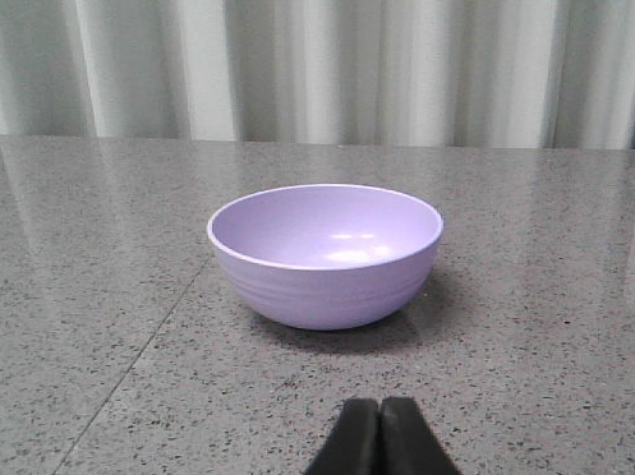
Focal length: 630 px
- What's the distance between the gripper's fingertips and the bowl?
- approximately 12.2 inches
